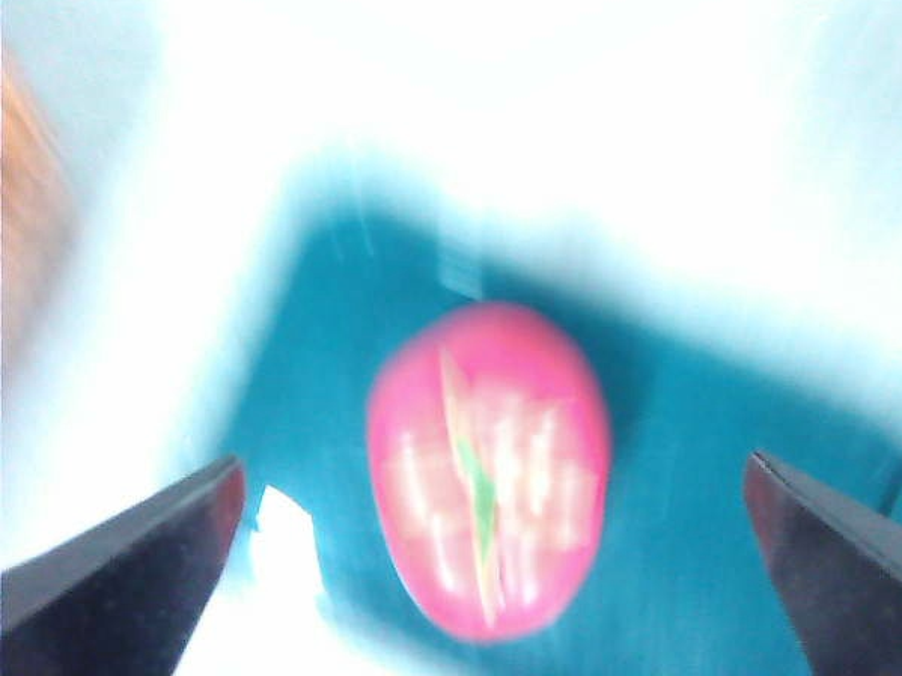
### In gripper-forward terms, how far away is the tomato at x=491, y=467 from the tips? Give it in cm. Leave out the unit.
6.2

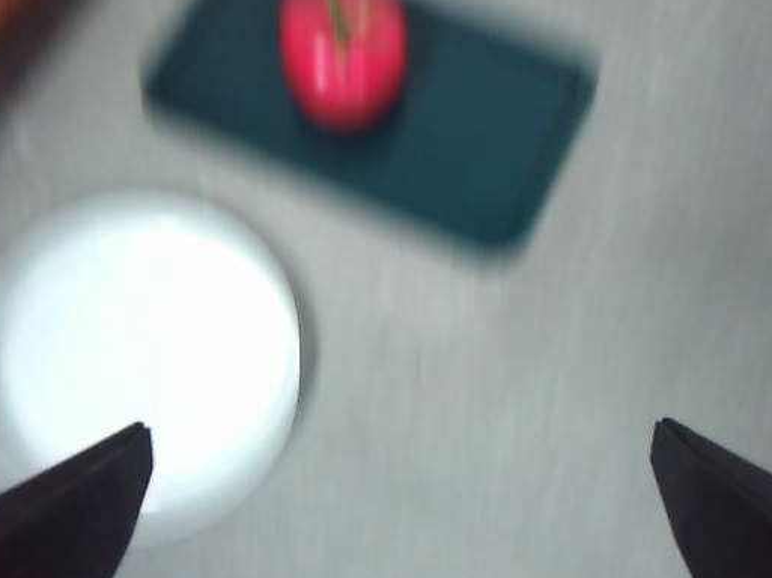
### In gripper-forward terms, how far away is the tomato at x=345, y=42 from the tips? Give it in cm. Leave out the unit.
28.5

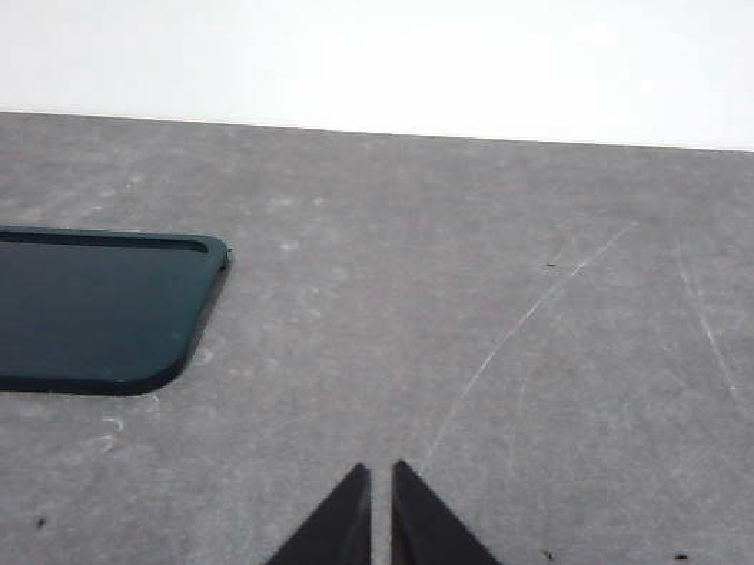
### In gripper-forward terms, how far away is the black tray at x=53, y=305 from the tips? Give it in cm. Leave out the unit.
24.1

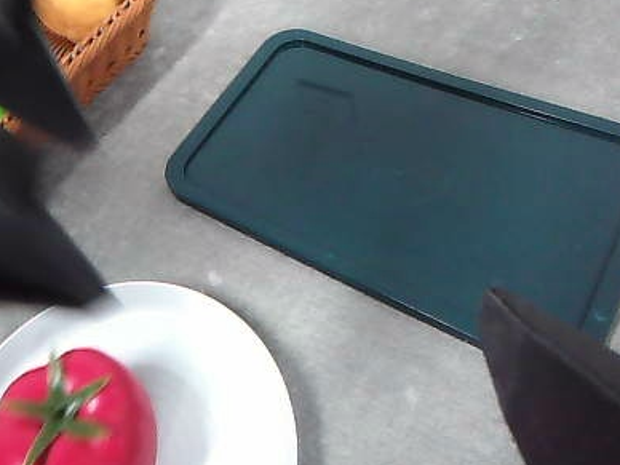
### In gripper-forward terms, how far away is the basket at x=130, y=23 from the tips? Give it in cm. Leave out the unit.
38.1

